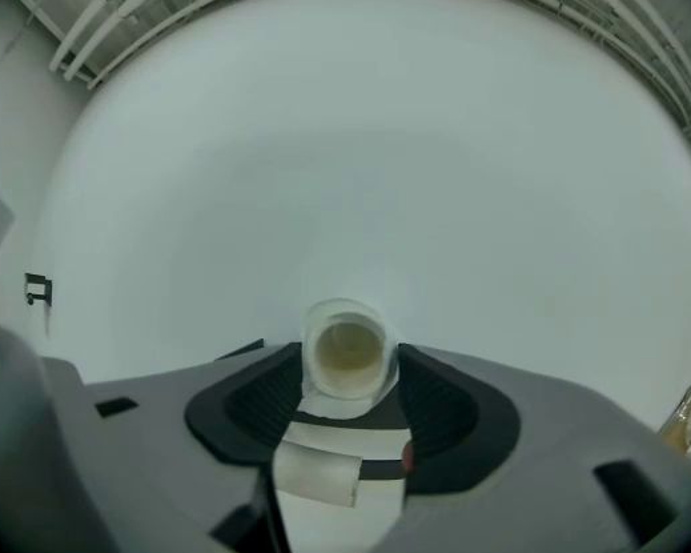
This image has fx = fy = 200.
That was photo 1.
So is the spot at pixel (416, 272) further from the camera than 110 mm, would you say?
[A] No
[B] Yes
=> [B]
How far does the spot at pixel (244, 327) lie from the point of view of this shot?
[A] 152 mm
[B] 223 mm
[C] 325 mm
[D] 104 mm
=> [B]
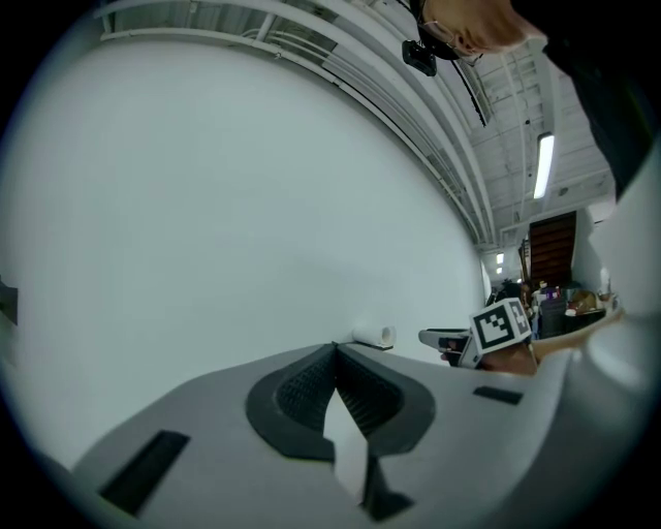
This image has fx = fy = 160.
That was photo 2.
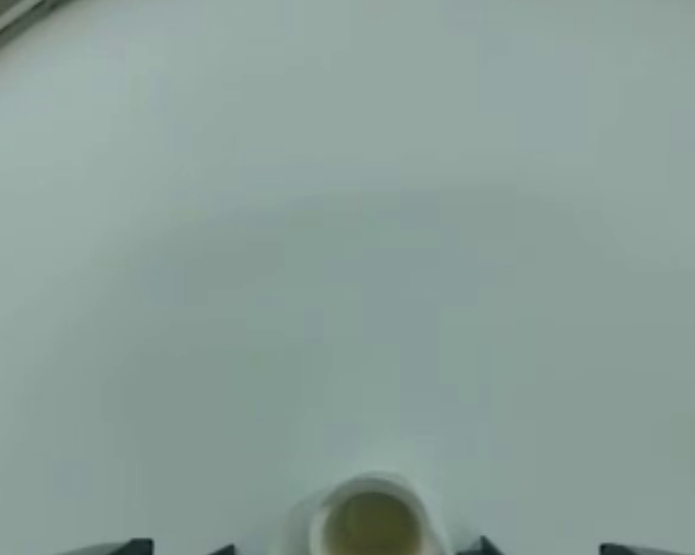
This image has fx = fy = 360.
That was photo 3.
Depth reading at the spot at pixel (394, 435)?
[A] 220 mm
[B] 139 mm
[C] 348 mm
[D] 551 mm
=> [A]
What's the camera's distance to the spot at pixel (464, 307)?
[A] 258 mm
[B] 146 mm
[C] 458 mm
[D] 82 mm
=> [A]
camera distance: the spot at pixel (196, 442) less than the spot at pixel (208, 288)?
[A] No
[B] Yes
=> [B]
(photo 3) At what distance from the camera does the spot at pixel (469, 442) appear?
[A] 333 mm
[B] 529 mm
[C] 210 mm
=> [C]
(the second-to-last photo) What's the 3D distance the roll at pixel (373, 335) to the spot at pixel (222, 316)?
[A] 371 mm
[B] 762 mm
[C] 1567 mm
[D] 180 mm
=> [A]
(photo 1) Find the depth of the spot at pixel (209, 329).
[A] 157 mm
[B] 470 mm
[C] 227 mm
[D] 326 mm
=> [C]
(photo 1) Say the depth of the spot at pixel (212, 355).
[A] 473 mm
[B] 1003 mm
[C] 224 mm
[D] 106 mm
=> [C]
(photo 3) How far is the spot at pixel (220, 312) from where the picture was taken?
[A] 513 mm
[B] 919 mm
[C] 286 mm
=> [C]
